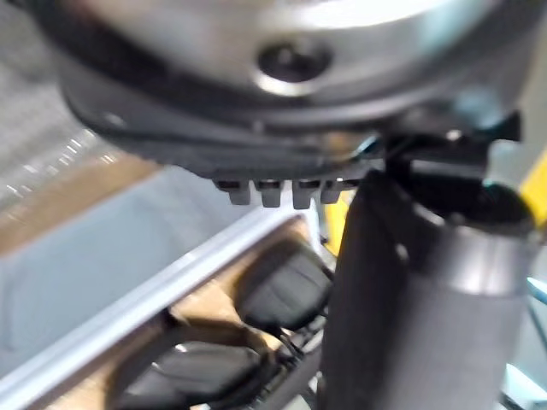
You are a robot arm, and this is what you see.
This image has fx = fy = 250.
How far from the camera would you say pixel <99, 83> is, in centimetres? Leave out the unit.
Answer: 4.9
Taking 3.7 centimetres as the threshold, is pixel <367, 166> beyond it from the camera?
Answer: yes
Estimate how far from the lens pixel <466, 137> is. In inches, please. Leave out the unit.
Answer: 2.0
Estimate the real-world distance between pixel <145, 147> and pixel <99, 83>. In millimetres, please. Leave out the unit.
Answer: 14
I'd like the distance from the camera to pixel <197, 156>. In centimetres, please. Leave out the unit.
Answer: 6.4
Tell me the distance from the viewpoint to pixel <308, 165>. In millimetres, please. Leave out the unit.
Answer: 70
